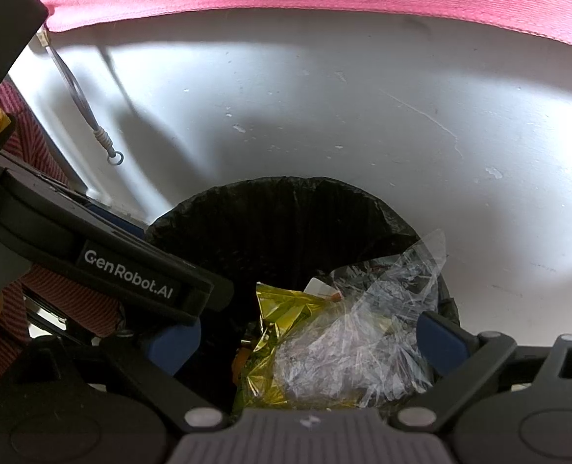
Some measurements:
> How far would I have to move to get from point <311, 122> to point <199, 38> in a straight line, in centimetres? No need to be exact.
Around 12 centimetres
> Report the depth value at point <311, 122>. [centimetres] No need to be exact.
Around 29 centimetres
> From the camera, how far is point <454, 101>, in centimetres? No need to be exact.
Around 21 centimetres
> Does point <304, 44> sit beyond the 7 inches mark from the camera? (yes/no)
Yes
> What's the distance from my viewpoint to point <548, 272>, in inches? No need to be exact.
Around 11 inches
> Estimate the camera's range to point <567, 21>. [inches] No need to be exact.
Around 4 inches
